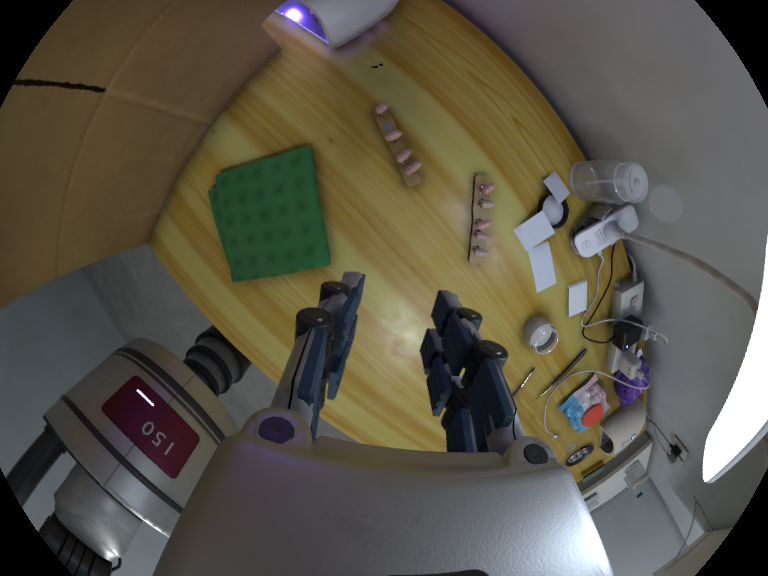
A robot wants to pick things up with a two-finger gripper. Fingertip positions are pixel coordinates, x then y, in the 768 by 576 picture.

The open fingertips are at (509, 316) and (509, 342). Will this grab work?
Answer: No

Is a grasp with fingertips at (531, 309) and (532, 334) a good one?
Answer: Yes

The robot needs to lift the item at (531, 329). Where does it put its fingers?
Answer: [[515, 345], [547, 305]]

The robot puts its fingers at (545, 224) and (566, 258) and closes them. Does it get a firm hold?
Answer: No

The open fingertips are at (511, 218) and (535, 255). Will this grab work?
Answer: No

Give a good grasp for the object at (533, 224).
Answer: [[531, 200], [565, 228]]

